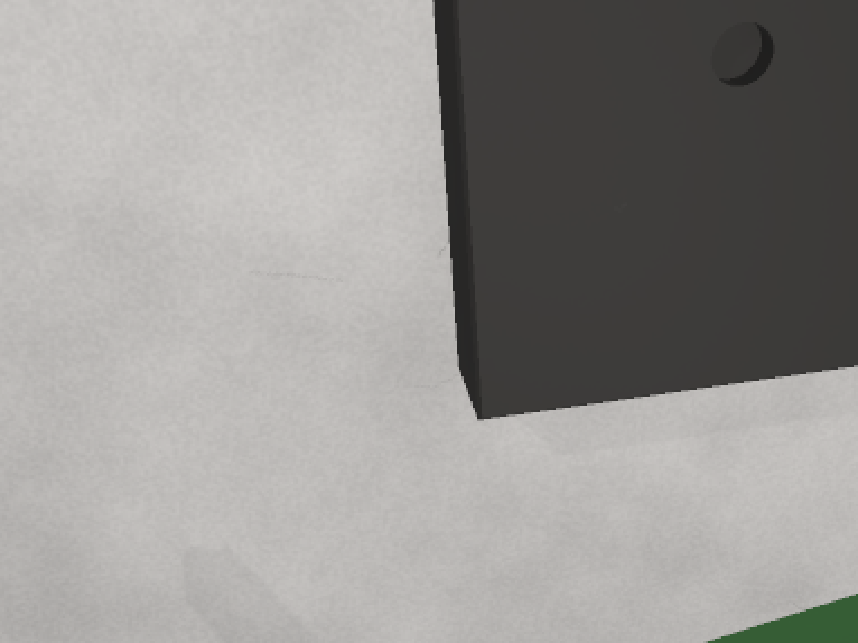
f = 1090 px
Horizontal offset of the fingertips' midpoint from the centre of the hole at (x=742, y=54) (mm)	59
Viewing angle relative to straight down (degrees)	28
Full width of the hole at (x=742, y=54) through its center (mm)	7
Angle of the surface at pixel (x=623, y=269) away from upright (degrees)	90
